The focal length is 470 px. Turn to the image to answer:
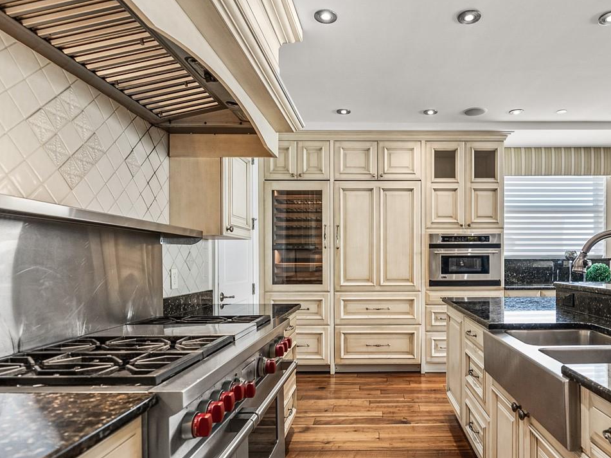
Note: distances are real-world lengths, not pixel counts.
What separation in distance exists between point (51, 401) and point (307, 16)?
2.37m

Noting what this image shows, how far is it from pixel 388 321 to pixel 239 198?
2.35 metres

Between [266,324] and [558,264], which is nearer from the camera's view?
[266,324]

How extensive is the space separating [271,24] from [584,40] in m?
1.92

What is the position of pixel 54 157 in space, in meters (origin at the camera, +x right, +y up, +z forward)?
(-0.81, 0.22, 1.74)

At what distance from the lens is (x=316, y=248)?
4719 millimetres

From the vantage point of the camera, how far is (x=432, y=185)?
15.2 feet

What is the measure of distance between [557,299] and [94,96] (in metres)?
2.81

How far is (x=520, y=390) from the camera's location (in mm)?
1504

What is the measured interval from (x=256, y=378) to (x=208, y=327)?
0.36m

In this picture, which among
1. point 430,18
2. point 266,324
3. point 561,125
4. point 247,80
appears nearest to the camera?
point 247,80

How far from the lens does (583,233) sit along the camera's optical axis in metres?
5.10

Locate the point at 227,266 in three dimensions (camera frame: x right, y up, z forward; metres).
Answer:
(-0.54, -0.29, 3.58)

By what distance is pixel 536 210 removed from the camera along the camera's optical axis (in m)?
5.22

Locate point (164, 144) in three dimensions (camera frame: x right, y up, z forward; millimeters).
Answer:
(-673, 405, 2531)

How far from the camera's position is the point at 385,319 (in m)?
4.55

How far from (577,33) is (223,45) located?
2318 mm

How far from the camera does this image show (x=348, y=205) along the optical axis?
468cm

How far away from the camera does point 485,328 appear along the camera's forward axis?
206cm

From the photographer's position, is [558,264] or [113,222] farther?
[558,264]

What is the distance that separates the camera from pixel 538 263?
5047mm

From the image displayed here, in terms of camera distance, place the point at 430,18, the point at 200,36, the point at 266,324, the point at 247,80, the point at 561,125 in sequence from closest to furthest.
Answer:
the point at 200,36 < the point at 247,80 < the point at 266,324 < the point at 430,18 < the point at 561,125

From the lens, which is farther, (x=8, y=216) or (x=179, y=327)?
(x=179, y=327)
